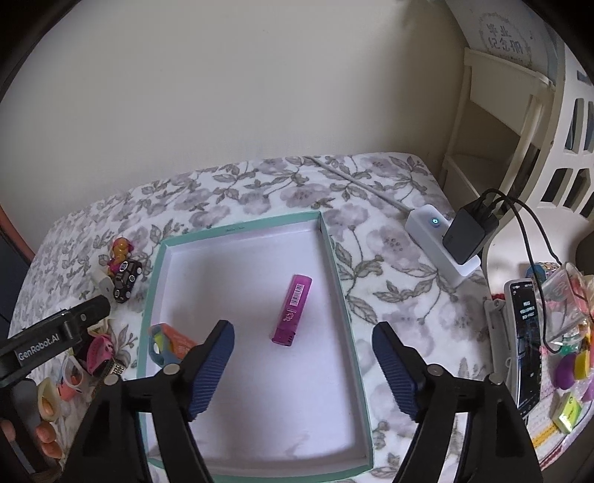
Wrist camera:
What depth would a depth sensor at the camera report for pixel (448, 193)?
43.9 centimeters
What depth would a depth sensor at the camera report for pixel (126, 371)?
20.7 centimeters
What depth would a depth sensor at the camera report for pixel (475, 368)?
18.0 centimeters
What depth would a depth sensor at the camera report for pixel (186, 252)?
30.5 centimeters
